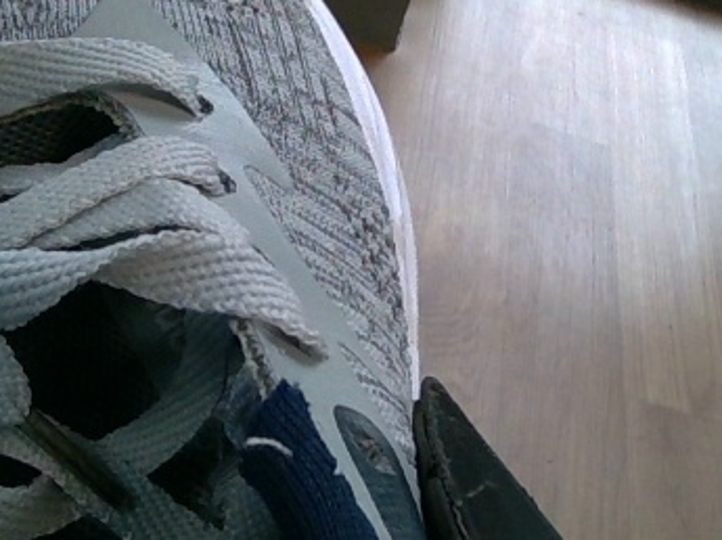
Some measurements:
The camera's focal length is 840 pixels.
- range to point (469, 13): 105.4 cm
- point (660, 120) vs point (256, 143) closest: Point (256, 143)
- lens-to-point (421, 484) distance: 8.1 cm
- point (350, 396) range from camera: 8.0 cm
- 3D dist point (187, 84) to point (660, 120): 101.7 cm
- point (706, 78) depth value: 112.3 cm
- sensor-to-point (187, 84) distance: 10.7 cm
